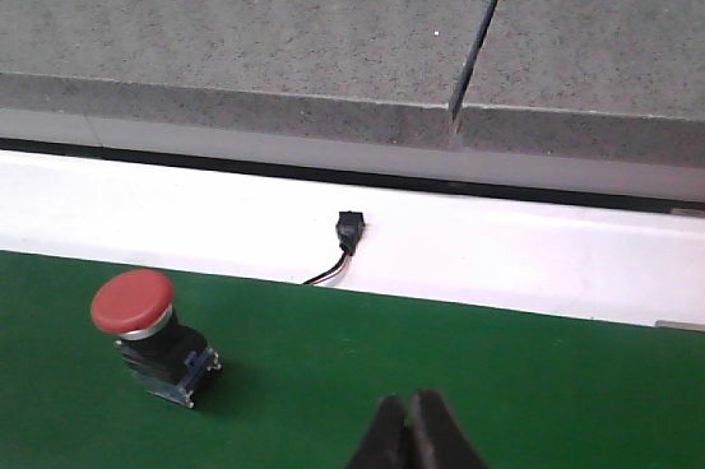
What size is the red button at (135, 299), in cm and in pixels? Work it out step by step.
Physical size: about 3.7 cm
Opposite edges: (91, 309), (172, 292)
Size in the image = sqrt((172 - 91)^2 + (309 - 292)^2) = 83 px
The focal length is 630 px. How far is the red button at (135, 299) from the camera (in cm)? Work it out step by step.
Depth = focal length * physical size / size in the image = 630 * 3.7 / 83 = 28.1 cm
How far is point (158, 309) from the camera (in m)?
0.29
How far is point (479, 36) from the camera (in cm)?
53.5
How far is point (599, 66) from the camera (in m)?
0.48
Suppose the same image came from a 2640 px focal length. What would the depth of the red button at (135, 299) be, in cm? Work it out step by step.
Depth = focal length * physical size / size in the image = 2640 * 3.7 / 83 = 117.7 cm
